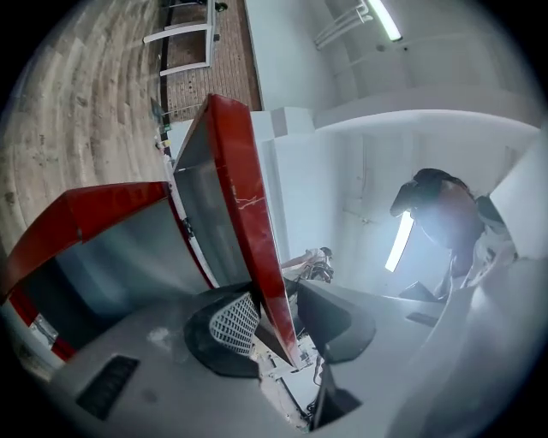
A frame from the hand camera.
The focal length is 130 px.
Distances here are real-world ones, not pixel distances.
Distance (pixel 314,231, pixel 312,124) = 2.02 m
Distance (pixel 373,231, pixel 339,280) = 2.25 m
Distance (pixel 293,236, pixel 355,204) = 1.59 m
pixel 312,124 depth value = 1.70 m
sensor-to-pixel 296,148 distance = 1.94 m
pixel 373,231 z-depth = 2.48 m
